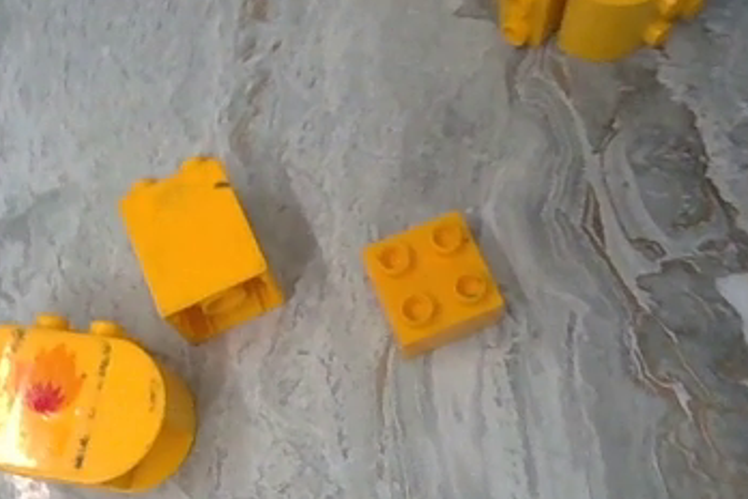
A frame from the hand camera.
Query: If a detector's box slid from the tall brick at (196, 248) onto the square brick at (433, 280) by mistake, did it slide right or left?
Result: right
Query: After img = np.fliplr(img), which side of the tall brick at (196, 248) is the square brick at (433, 280) on, left or right?
Result: left
